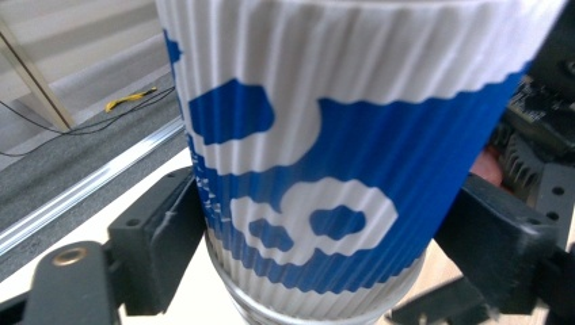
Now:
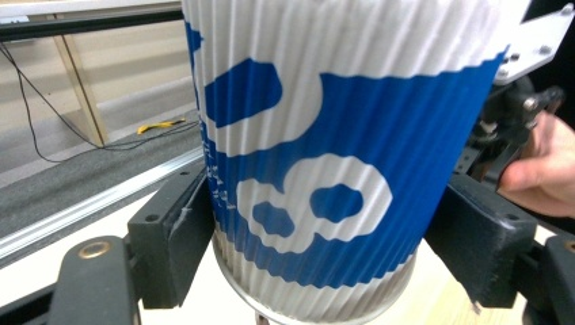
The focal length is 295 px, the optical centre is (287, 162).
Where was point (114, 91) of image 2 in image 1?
[67, 66]
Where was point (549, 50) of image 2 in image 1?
out of view
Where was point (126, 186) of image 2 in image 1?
[104, 172]
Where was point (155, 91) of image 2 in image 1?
[115, 60]
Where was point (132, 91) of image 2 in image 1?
[88, 63]
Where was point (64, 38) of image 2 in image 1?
out of view
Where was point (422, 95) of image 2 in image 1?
moved
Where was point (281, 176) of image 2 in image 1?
moved
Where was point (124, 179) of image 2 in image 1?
[100, 164]
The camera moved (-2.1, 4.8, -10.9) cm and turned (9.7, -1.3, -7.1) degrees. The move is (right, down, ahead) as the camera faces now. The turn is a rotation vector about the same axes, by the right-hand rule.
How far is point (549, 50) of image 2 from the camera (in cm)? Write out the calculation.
Same point in image 1: out of view, so can't triangulate
Depth by eye ≈ 18.2 cm
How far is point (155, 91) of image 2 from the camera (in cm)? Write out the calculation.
Same point in image 1: (115, 60)
Lens distortion: small
Without the rotation = (115, 60) rotated by (-9.7, 1.3, 7.1) degrees = (142, 96)
Shift in x = 142 − 155 = -13 px
Pixels from centre = 142 − 287 = -145 px
Depth = (focal length × move right − pixels from centre × move ahead) / shift = (295 × (-2.1) − (-145) × (-10.9)) / (-13) = (-619.5 − 1580.5) / (-13) = -2200 / (-13) = 169.2 cm
